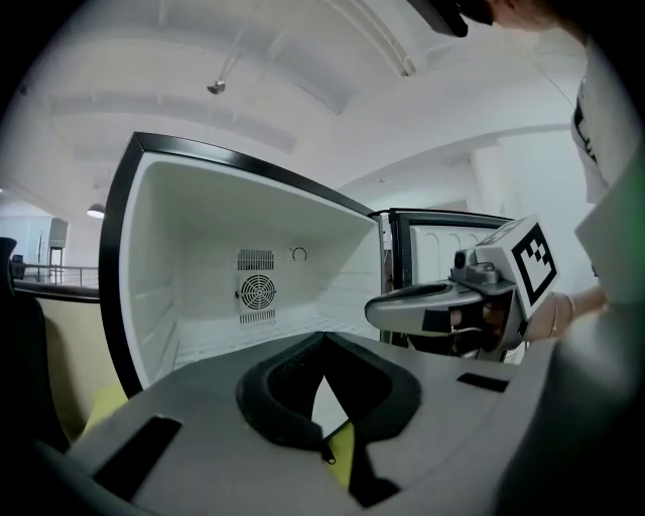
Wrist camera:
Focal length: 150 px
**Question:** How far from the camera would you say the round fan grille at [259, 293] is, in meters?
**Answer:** about 0.345 meters

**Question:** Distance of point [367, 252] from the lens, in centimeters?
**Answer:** about 33.4 centimeters

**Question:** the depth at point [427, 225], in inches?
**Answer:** about 11.3 inches

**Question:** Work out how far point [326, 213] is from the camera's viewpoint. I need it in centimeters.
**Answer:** about 25.4 centimeters

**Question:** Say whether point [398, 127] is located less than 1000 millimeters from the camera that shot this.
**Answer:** no

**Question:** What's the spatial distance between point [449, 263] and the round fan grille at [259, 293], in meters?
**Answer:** about 0.447 meters

